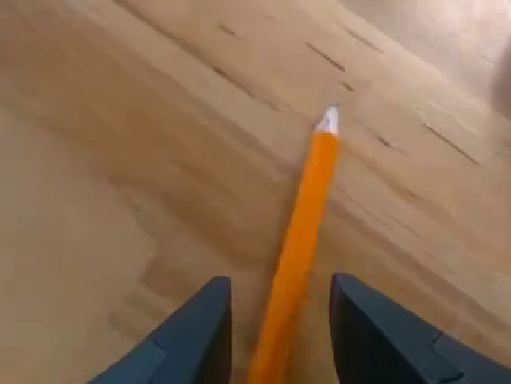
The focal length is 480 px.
Input: Sideways and up-down adjustment to point the claw at the orange pencil at pixel (301,227)? Use cm.
Output: Right by 0.7 cm, then up by 0.8 cm
Input: how far forward must the claw go to be level with the orange pencil at pixel (301,227)
Use cm.
Output: Around 1.9 cm
